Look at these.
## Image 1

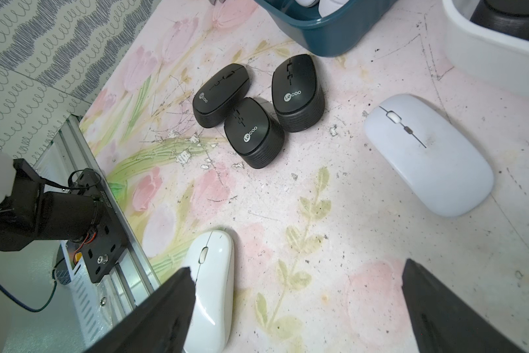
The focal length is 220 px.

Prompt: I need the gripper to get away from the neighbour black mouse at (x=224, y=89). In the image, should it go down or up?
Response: down

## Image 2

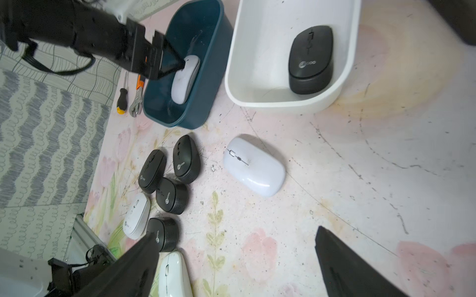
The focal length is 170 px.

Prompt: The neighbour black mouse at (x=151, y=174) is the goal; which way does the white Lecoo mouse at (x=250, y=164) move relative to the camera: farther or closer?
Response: farther

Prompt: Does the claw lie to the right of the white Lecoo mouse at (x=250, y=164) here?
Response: No.

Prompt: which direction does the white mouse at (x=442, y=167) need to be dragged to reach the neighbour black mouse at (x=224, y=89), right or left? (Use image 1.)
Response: left

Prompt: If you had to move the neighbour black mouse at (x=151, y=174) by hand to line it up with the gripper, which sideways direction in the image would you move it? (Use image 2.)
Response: right

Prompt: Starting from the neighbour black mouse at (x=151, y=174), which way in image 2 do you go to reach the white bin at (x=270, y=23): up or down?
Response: up

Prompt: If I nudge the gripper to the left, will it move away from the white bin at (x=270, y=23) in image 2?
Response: Yes.

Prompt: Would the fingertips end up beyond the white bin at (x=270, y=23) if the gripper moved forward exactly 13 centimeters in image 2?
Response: No.

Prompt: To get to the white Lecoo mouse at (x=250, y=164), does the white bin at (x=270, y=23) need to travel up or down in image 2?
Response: down

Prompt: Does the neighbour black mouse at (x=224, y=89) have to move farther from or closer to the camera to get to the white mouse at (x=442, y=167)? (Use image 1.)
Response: closer

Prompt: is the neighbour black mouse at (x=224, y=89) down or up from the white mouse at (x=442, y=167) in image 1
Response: up

